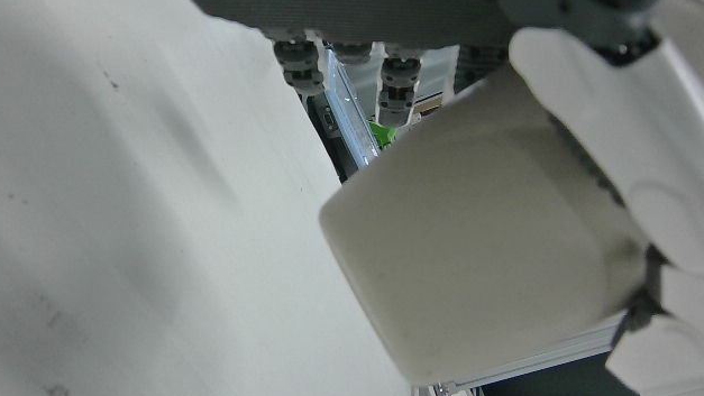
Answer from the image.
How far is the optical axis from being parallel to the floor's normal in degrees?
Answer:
78°
